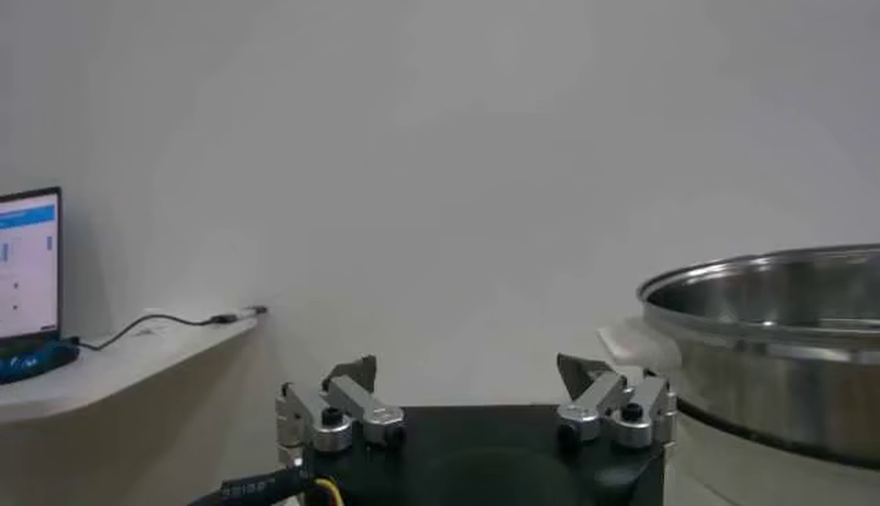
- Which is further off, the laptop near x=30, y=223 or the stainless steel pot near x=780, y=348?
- The laptop
